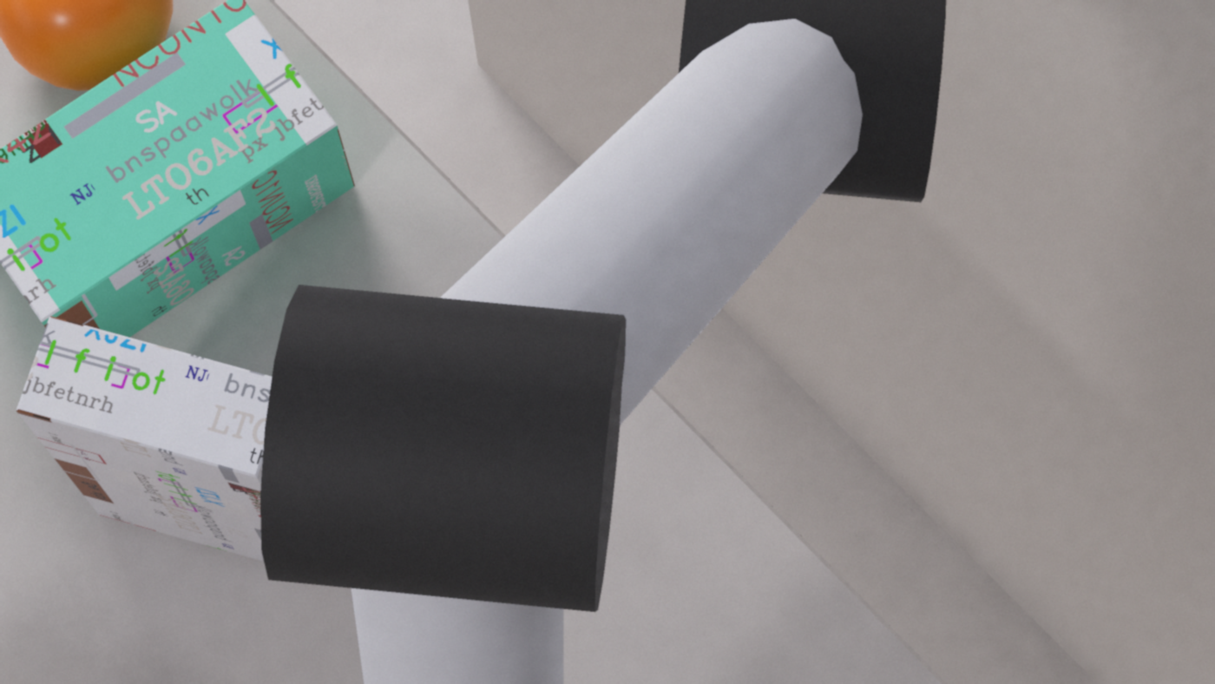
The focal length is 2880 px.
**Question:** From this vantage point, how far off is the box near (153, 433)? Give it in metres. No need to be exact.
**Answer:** 1.0m.

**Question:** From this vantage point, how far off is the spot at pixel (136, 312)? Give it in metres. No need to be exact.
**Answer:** 1.2m.

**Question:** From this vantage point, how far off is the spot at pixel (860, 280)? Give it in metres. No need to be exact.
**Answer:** 1.7m.

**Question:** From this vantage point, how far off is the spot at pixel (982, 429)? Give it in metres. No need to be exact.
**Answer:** 1.7m.

